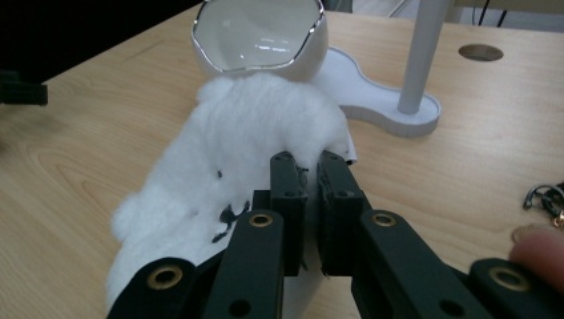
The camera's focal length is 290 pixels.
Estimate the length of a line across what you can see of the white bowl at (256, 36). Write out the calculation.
Physical size ≈ 13.4 cm
Opposite edges: (193, 40), (327, 40)
Size in pixels = 327 − 193 = 134 px
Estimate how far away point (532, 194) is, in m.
0.208
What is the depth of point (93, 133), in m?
0.332
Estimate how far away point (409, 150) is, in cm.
26.0
